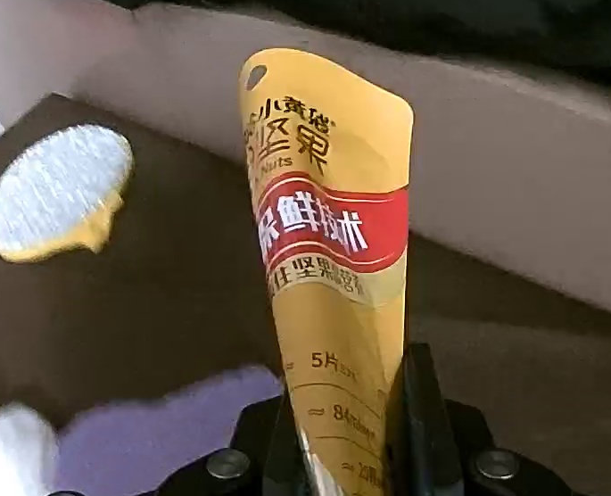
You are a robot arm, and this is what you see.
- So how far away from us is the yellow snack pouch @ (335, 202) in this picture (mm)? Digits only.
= 114
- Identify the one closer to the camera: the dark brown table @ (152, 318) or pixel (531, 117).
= pixel (531, 117)
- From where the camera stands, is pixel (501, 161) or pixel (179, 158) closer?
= pixel (501, 161)
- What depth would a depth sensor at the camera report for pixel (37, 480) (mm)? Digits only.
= 180
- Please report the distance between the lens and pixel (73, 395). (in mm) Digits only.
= 233
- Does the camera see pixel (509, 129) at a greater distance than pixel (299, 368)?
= yes
